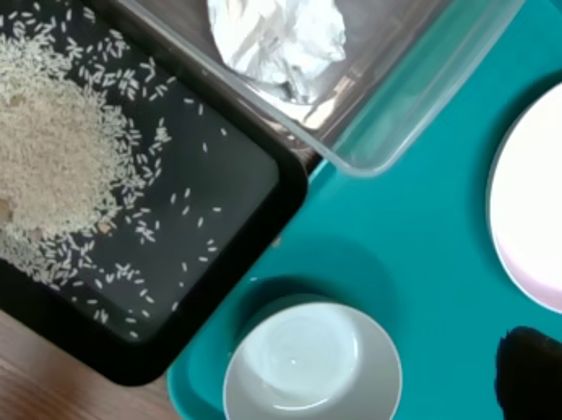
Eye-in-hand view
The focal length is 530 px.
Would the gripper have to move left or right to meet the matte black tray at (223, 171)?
left
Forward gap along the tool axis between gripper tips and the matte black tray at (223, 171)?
25.3 cm
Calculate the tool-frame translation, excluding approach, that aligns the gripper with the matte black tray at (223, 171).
left: 1.8 cm, then down: 9.3 cm
